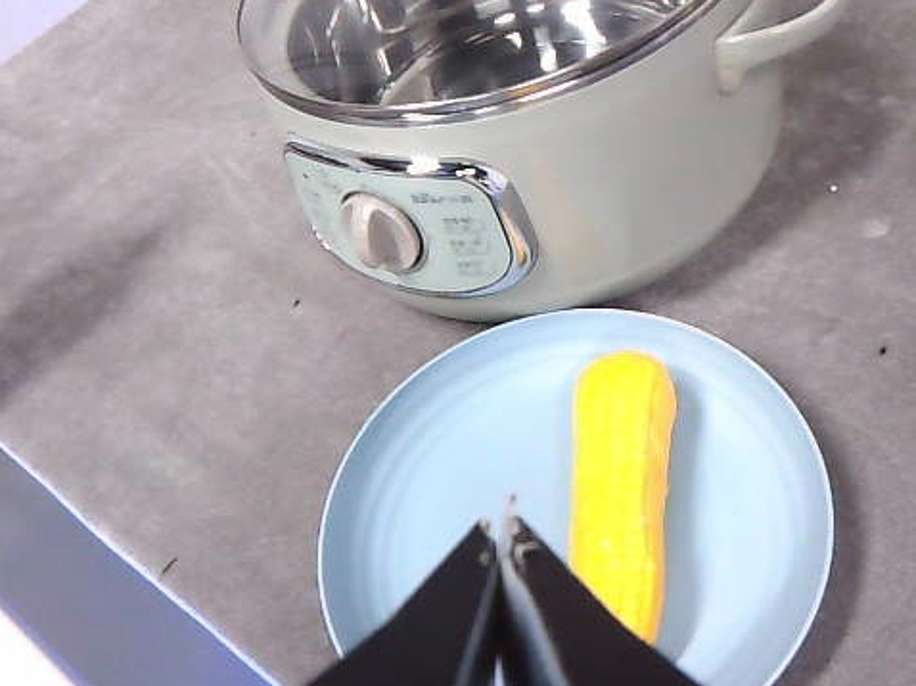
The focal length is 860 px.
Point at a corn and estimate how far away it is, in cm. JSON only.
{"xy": [625, 405], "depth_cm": 34.1}
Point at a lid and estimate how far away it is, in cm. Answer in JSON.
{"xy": [374, 18], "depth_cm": 45.3}
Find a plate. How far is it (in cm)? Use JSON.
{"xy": [476, 430], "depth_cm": 38.9}
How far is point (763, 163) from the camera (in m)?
0.400
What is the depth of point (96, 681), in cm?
37.6
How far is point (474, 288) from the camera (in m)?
0.375
